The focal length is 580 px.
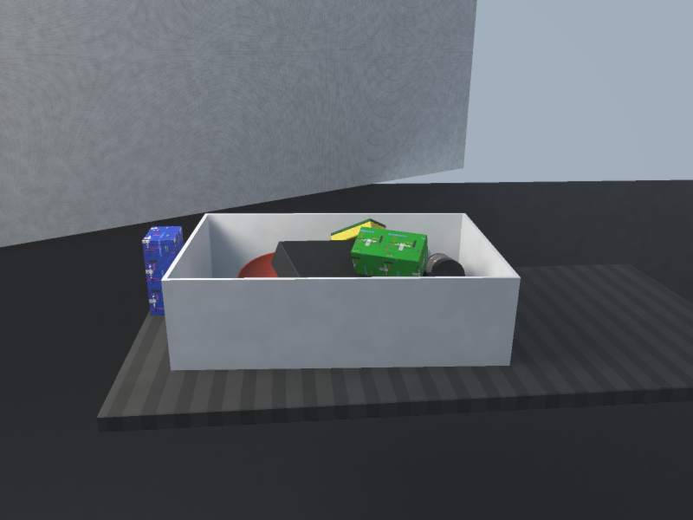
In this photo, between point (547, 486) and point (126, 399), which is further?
point (547, 486)

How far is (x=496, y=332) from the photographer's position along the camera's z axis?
1.02m

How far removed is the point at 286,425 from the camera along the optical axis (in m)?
2.14

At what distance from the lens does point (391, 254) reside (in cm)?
108.7

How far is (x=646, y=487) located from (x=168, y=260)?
1.64 m

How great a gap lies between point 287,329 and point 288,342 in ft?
0.08

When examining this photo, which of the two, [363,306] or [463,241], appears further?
[463,241]

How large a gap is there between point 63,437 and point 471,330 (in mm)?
1674

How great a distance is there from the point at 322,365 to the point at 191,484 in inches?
42.06

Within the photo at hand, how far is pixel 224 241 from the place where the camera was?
135.3 cm

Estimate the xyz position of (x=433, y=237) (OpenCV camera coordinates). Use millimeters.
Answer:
(205, -52, 1373)

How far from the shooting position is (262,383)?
984 mm

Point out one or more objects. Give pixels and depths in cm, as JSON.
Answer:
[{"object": "box", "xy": [389, 253], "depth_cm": 108.9}]

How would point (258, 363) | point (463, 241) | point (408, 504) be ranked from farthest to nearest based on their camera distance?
point (408, 504)
point (463, 241)
point (258, 363)

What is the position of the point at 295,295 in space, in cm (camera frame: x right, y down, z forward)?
(-8.5, 6.0, 98.2)

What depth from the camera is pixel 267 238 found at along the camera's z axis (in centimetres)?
135.6

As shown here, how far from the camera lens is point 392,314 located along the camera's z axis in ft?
3.29

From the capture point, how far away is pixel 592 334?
3.814 feet
